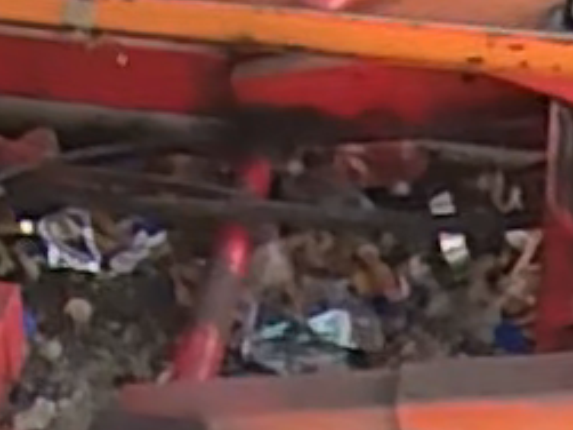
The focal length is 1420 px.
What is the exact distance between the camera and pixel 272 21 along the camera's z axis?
43.1 centimetres

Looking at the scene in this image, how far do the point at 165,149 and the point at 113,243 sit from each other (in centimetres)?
9.4

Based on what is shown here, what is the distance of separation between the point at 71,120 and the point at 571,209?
1.431 feet

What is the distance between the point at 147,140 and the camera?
103.9cm

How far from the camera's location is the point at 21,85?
41.93 inches

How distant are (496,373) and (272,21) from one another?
1.096 ft

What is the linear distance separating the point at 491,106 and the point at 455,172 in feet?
0.332

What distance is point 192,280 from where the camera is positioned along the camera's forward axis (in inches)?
36.95

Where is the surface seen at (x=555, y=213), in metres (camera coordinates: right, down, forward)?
(0.145, -0.001, 0.779)

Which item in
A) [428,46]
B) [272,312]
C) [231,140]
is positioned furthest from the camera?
[231,140]

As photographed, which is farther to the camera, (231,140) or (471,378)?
(231,140)

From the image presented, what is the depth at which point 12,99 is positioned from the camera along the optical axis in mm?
1076

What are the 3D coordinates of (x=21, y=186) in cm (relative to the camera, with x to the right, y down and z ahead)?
(-18.7, -2.0, 99.7)

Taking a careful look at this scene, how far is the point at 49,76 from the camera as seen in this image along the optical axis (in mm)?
1052

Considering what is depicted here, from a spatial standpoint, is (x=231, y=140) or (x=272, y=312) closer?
(x=272, y=312)

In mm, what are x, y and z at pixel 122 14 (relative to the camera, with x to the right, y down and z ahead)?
(-51, -62, 440)

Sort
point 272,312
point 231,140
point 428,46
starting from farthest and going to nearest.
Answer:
point 231,140
point 272,312
point 428,46

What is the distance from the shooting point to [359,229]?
3.133ft

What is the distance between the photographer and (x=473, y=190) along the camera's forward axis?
3.153ft

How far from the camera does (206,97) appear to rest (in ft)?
3.380

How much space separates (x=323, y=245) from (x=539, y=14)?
1.734ft

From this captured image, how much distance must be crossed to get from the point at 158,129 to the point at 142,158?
0.044 m
